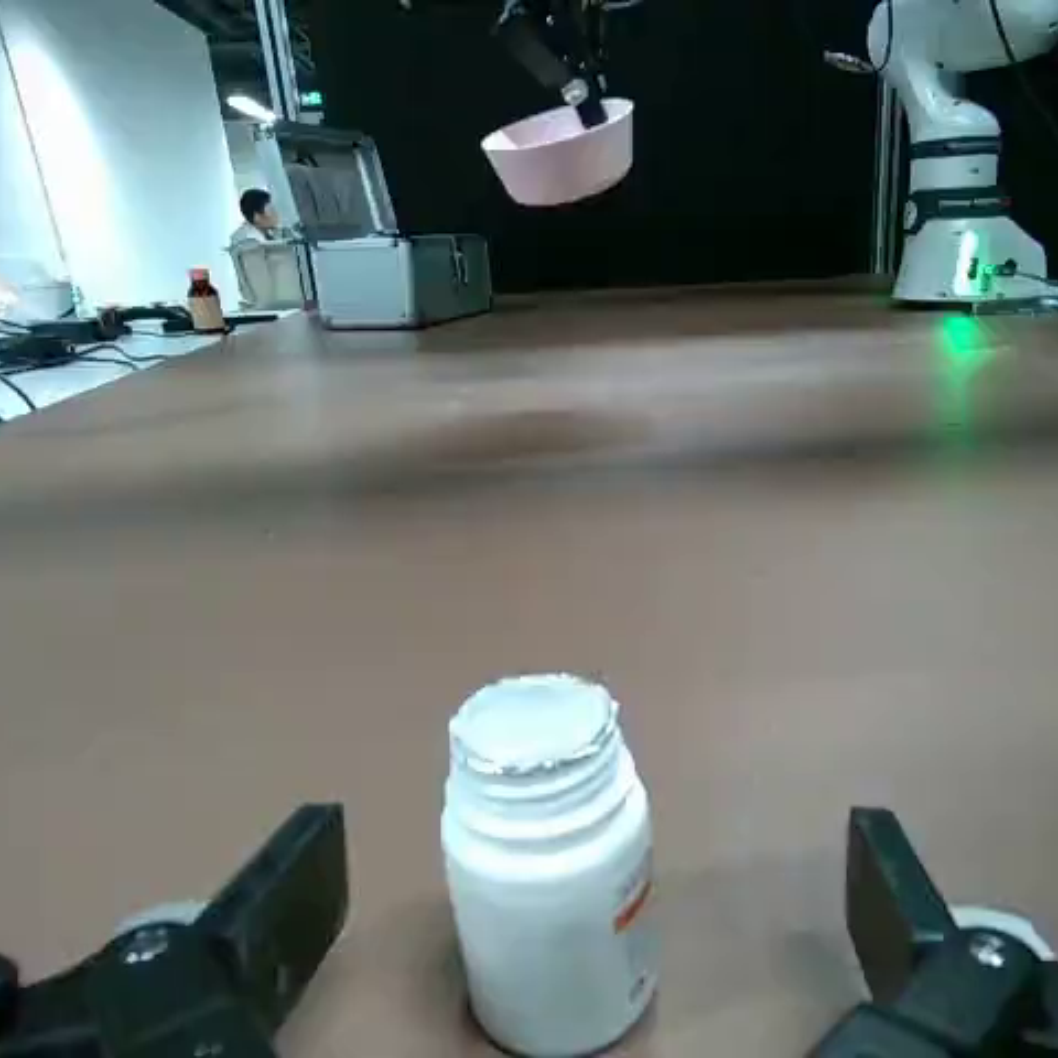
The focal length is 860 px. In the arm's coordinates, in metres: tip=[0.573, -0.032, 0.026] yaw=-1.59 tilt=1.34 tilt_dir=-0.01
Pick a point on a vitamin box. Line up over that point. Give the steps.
Vitamin box: at (549, 856)
Spot straight below the gripper: (602, 818)
Gap right in the image ≈ -0.005 m
Gap up in the image ≈ -0.025 m
Image right, in the arm's axes = (cos(yaw), sin(yaw)) = (cos(-1.59), sin(-1.59)) = (-0.019, -1.000)
Image up, in the arm's axes = (-sin(yaw), cos(yaw)) = (1.000, -0.019)
Move = gap right × image right + gap up × image up = -0.005 × (-0.019, -1.000) + (-0.025) × (1.000, -0.019) = (-0.025, 0.005) m
Target = tip + move = (0.573, -0.032) + (-0.025, 0.005) = (0.548, -0.027) m
Distance to move = √((-0.025)² + 0.005²) = 0.025 m
Already lined up (within 0.02 m)? 0.025 ≥ 0.02, so no
